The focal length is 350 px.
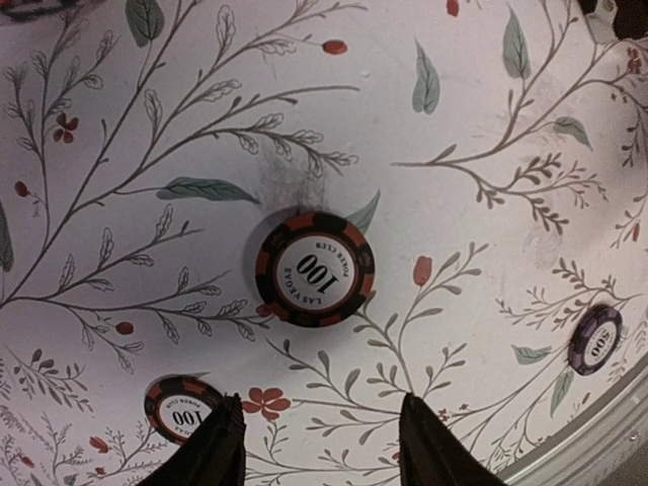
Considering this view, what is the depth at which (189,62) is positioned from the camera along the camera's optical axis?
10.0 cm

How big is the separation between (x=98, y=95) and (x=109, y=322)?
0.283 feet

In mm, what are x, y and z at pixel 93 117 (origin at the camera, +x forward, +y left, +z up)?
(100, 81, 43)

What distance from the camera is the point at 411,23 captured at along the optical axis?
0.10 m

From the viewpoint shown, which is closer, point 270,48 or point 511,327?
point 270,48

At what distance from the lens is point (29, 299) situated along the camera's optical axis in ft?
0.36

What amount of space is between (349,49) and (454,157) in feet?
0.17

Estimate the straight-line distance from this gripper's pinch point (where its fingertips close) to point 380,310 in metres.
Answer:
0.04

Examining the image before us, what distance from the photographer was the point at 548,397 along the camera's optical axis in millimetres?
148

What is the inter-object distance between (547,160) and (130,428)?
0.721ft

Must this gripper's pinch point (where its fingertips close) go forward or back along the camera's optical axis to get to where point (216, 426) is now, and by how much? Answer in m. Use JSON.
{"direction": "back", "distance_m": 0.021}

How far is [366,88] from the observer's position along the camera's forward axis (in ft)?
0.35

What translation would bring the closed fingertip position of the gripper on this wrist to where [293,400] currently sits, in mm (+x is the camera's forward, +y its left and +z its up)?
(37, 12, -15)

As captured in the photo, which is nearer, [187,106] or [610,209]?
[187,106]

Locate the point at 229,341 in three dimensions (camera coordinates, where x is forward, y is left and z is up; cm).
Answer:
(12.2, 3.4, -3.9)

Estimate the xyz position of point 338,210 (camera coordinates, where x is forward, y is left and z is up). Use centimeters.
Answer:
(11.5, -0.6, 0.9)

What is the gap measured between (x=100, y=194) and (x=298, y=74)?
81 millimetres

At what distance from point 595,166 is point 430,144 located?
0.288 feet

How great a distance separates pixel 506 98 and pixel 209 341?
5.76 inches

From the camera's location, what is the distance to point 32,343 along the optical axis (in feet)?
0.38

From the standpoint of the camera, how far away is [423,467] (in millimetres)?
69

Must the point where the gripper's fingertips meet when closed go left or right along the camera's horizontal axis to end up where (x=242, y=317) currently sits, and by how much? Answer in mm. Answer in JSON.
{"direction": "left", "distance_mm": 29}

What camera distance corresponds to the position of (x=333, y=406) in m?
0.13

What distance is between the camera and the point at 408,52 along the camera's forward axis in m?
0.10
